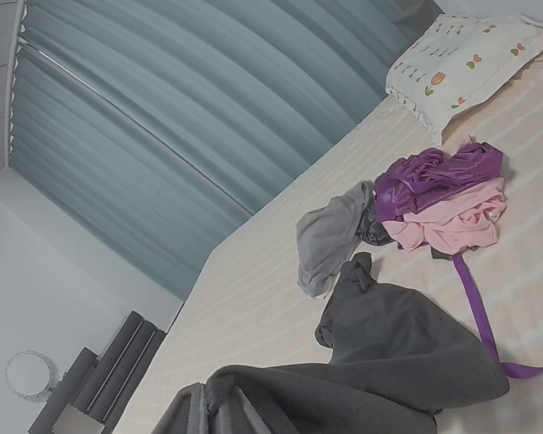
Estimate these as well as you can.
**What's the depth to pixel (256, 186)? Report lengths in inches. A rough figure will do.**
77 in

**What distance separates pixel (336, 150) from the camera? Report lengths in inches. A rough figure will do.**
51 in

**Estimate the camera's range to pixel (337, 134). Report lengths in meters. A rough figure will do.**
1.66 m

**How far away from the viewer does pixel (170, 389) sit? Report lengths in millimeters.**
813 mm

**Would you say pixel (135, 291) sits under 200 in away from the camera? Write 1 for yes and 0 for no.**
1

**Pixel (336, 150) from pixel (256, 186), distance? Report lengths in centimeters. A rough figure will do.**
79 cm

